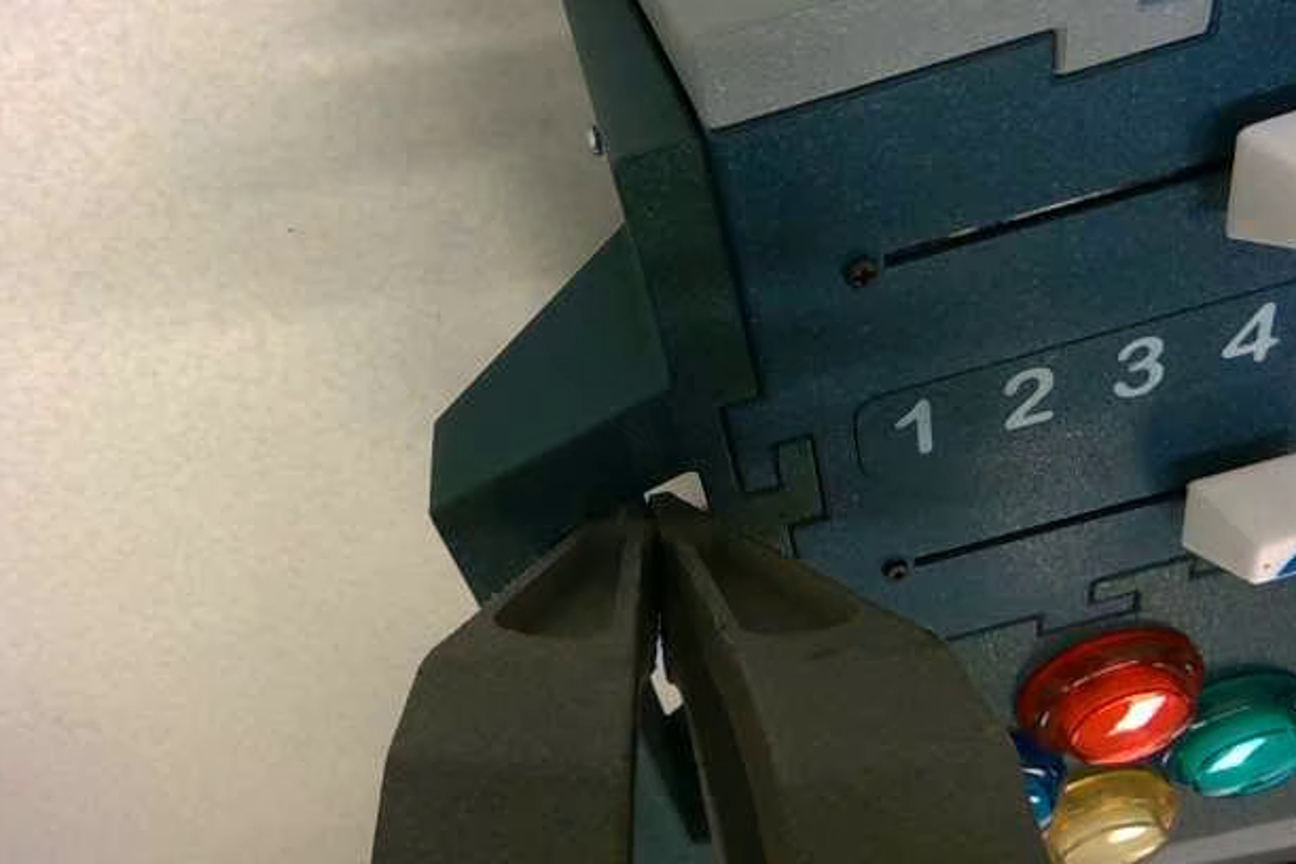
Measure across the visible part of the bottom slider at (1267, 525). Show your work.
Real size ≈ 1.5 cm
Edges: (1252, 465), (1282, 578)
Apparent size = √((1282 − 1252)² + (578 − 465)²) = 117 px
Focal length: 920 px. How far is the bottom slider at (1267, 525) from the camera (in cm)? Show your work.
Distance from the camera = focal length × real size / apparent size = 920 × 1.5 / 117 = 11.8 cm
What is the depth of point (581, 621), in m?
0.091
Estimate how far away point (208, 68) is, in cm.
16.3
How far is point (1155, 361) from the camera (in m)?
0.117
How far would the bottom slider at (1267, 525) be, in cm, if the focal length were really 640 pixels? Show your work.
Distance from the camera = focal length × real size / apparent size = 640 × 1.5 / 117 = 8.2 cm
